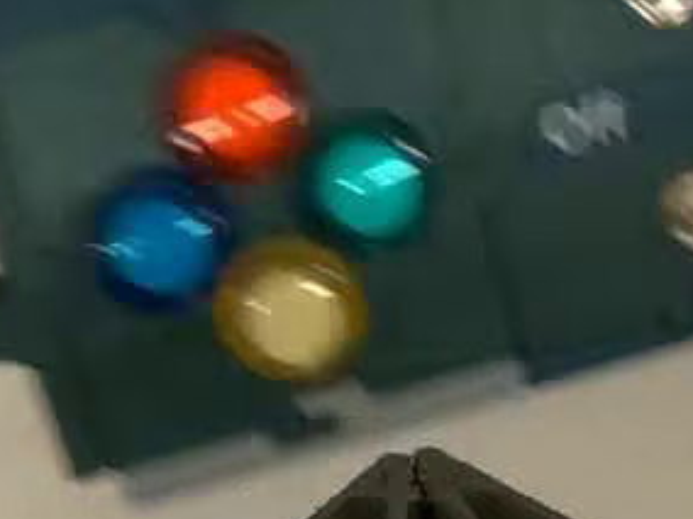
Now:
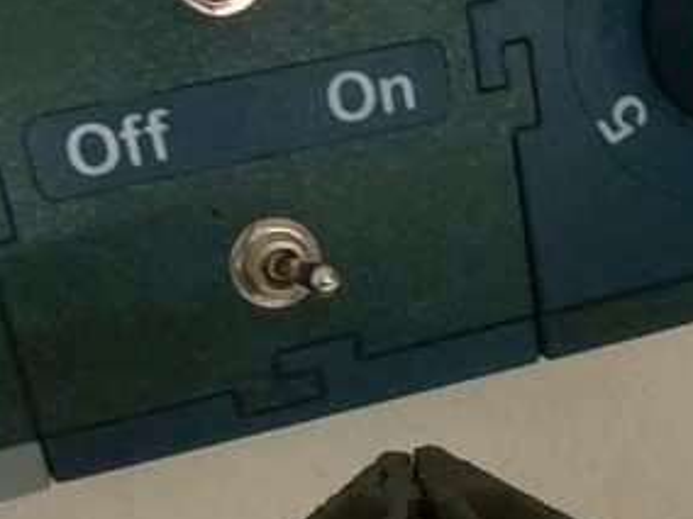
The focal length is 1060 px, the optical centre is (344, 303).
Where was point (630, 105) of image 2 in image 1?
out of view
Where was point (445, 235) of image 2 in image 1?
out of view
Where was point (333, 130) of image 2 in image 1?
out of view
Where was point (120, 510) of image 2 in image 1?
[485, 440]
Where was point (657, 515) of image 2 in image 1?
out of view
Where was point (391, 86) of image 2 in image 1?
out of view
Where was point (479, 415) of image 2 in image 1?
out of view
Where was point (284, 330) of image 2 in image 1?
out of view
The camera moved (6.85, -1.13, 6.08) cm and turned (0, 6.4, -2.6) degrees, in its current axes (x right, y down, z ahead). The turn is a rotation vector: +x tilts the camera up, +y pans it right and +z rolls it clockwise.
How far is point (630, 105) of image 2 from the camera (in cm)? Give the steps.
In image 1: out of view, so can't triangulate
Estimated depth ≈ 20.4 cm
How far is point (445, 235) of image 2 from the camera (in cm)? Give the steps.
In image 1: out of view, so can't triangulate
Estimated depth ≈ 20.1 cm
